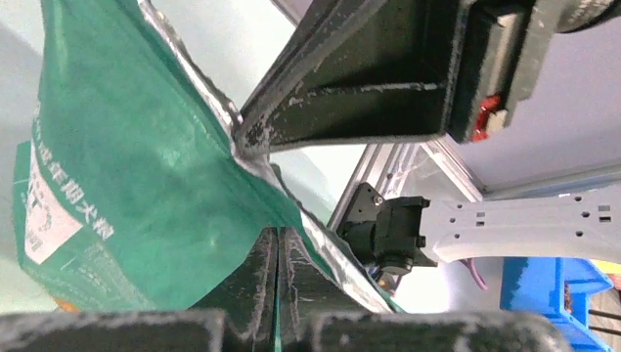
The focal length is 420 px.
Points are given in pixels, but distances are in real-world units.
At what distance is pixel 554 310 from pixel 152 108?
77.8 centimetres

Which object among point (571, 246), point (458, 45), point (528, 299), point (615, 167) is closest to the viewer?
point (458, 45)

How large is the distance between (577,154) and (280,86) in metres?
0.74

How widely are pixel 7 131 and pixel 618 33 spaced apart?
72.5cm

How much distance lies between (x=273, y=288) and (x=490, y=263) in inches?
32.31

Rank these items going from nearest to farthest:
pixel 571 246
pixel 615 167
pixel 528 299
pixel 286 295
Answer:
pixel 286 295 → pixel 571 246 → pixel 615 167 → pixel 528 299

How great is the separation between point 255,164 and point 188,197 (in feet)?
0.10

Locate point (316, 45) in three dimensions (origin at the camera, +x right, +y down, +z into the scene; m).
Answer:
(0.002, -0.044, 0.143)

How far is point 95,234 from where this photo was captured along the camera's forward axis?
16.2cm

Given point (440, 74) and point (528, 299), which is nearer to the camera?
point (440, 74)

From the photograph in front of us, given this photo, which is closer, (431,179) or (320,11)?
(320,11)

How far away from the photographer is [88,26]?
14.2 centimetres

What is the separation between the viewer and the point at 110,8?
13.9 centimetres

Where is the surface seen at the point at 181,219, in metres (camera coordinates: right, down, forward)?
(-0.050, 0.017, 0.160)

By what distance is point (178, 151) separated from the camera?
15.6 cm

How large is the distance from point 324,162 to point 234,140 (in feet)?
1.56

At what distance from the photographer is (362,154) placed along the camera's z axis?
68.4 cm

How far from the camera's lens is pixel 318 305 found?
0.260 ft

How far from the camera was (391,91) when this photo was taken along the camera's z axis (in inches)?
6.41

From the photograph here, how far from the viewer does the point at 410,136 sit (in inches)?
6.67

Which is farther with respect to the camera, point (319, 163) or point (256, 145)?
point (319, 163)

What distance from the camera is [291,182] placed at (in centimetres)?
58.4

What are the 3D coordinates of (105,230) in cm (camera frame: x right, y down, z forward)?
(-8.1, 2.1, 16.1)
